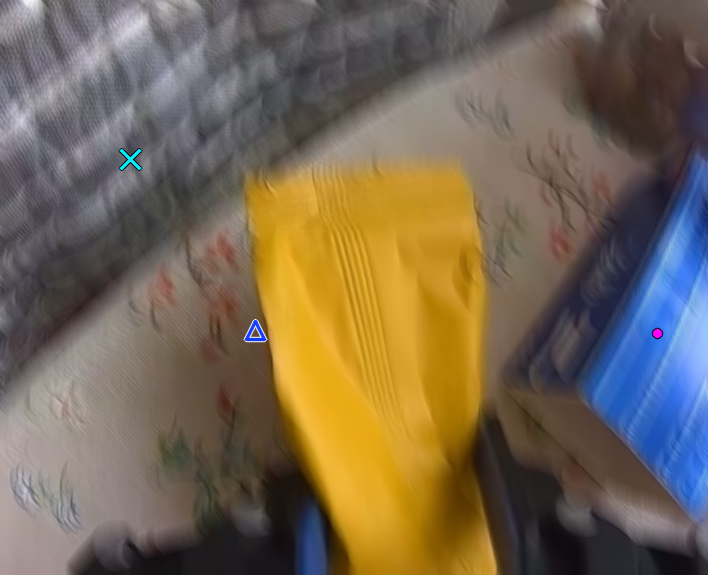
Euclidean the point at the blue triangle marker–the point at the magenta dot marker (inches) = 4.3
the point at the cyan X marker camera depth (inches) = 4.4
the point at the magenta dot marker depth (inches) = 4.0
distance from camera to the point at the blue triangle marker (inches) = 5.1
